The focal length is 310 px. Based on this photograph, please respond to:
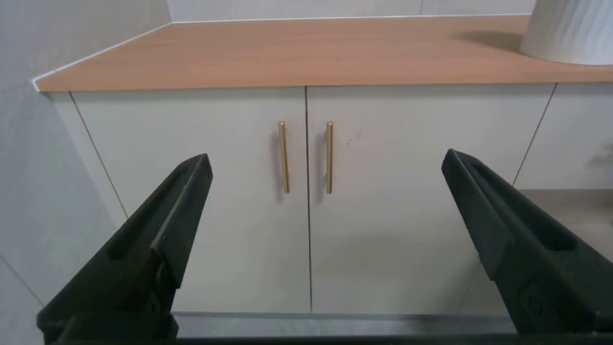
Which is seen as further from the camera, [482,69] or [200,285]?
[200,285]

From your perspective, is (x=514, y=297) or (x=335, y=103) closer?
(x=514, y=297)

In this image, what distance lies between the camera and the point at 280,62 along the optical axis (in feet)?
1.738

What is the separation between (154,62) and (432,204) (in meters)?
0.579

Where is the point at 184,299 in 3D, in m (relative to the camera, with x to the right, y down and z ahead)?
(-0.320, 0.320, 0.809)

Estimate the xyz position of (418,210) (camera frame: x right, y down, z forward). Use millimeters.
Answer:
(219, 68, 622)

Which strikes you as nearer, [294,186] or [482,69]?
[482,69]

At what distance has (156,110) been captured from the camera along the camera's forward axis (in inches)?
19.99

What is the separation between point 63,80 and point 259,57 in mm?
314

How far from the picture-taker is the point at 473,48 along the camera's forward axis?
1.901ft

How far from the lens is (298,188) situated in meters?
0.595

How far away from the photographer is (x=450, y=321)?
90.3cm

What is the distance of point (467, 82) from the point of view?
0.464m

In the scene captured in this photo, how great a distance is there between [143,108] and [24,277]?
31.7 cm

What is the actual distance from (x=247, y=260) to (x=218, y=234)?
0.098m

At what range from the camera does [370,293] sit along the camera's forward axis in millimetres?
789

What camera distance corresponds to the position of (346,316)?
3.003 ft
